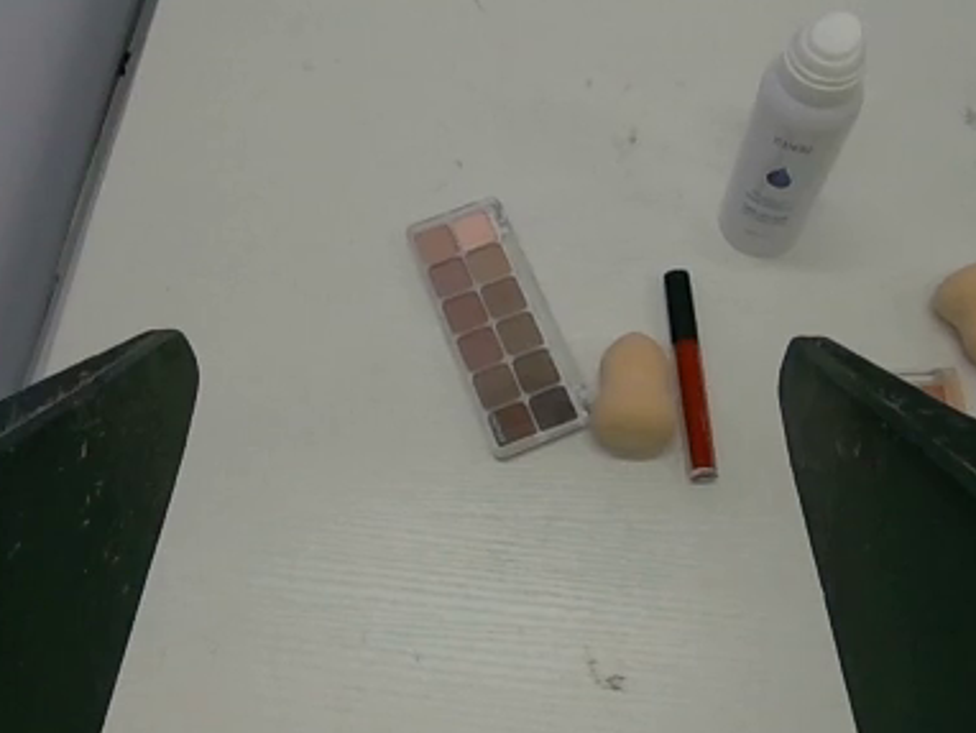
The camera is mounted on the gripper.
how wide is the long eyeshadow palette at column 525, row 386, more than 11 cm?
no

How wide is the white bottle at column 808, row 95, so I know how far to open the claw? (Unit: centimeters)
3.9 cm

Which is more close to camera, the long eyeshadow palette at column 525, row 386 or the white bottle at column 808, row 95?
the white bottle

